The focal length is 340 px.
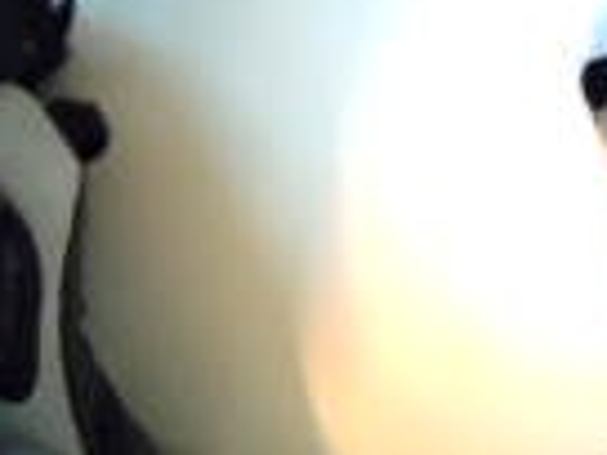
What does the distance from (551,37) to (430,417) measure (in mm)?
170

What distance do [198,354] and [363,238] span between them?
0.205 ft

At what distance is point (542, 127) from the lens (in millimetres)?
107

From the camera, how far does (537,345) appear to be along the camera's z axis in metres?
0.130

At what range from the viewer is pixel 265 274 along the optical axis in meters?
0.105

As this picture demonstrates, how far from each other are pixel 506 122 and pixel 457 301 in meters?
0.071

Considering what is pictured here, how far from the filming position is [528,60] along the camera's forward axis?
0.329 feet

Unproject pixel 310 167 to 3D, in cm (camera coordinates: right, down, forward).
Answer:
(0.2, -1.7, 9.9)

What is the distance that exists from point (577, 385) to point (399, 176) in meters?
0.160

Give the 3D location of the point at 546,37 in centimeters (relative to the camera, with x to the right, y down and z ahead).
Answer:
(9.7, -7.8, 9.9)

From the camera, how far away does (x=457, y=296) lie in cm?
11.7

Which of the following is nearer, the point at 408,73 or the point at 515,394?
the point at 408,73

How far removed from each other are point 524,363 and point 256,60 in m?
0.160

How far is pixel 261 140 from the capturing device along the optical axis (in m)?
0.096

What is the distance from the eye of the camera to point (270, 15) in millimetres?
88

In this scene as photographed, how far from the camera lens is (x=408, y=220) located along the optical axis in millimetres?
108

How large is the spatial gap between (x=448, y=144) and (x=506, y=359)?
9.7 cm

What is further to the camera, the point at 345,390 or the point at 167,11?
the point at 345,390

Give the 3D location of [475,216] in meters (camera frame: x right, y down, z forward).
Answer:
(0.060, -0.002, 0.111)

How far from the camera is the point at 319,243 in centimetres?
10.5
